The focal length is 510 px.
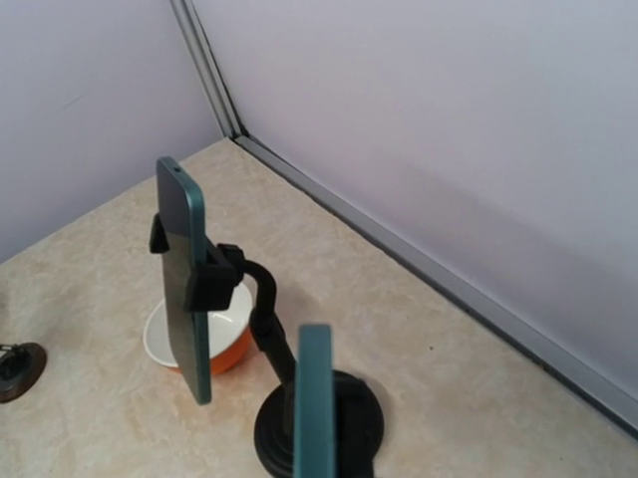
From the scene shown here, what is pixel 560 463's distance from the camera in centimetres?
34.4

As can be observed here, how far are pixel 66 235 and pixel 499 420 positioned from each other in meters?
0.744

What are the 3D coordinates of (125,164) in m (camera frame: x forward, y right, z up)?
(0.919, -0.355, 0.140)

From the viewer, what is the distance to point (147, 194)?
0.853 meters

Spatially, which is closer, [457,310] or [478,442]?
[478,442]

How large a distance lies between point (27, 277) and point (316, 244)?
48.7 cm

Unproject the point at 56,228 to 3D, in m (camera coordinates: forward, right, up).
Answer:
(0.900, -0.487, 0.020)

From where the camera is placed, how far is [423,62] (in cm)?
39.9

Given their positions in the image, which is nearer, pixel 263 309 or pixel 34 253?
pixel 263 309

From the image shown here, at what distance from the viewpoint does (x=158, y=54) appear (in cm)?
86.0

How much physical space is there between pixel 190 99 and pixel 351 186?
1.436ft

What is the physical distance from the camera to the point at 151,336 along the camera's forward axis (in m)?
0.497

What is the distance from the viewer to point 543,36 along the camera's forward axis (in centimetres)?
28.3

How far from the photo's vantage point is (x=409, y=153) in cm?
49.2

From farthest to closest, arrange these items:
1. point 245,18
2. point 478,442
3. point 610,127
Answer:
point 245,18
point 478,442
point 610,127

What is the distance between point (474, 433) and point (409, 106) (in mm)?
288

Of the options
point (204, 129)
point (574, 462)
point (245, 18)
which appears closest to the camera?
point (574, 462)

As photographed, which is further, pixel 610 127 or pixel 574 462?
pixel 574 462

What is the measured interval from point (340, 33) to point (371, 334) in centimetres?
29.9

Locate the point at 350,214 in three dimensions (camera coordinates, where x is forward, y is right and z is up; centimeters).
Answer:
(66.6, 4.8, 3.2)

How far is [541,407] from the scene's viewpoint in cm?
38.4

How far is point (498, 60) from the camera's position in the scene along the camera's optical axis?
1.072 ft

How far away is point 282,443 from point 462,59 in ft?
1.112
